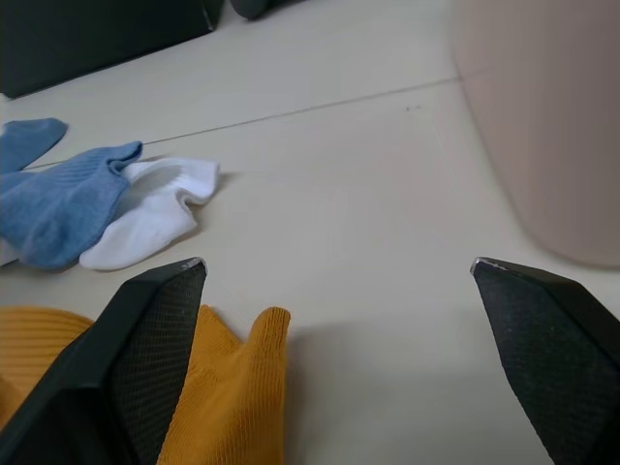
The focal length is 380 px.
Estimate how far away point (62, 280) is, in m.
0.222
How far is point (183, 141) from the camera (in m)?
0.286
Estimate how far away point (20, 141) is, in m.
0.348
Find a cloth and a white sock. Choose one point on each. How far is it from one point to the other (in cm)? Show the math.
Cloth: pixel (56, 212), depth ≈ 23.9 cm
White sock: pixel (153, 215), depth ≈ 22.3 cm
Difference across the image ≈ 6.9 cm
Depth difference = 23.9 − 22.3 = 1.6 cm
Distance = √(difference across the image² + depth difference²) = √(6.9² + 1.6²) = 7.1 cm
